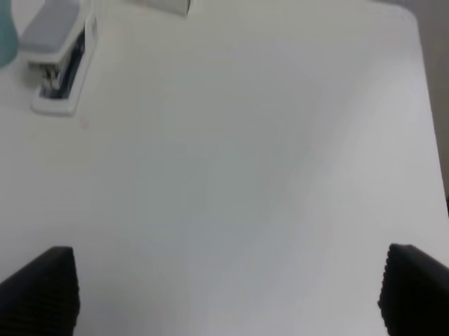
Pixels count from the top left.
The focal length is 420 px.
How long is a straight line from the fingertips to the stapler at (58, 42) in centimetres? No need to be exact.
36 centimetres away.
